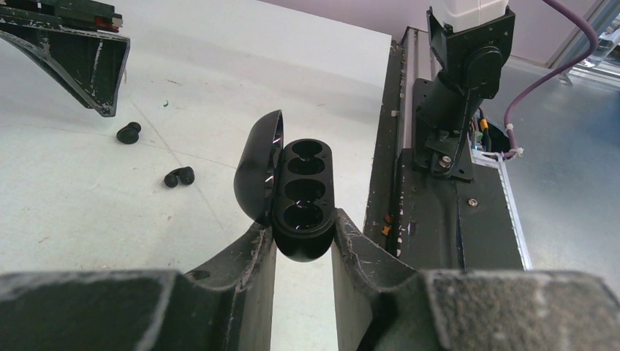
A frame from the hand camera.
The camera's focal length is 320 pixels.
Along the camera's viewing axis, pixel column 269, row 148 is 127 mm out.
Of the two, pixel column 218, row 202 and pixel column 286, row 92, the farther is pixel column 286, row 92.
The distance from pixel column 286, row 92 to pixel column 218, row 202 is 198 mm.
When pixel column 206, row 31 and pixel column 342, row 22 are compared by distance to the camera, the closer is pixel column 206, row 31.
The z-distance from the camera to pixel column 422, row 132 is 388 mm.
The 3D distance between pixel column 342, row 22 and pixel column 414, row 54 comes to 184 mm.
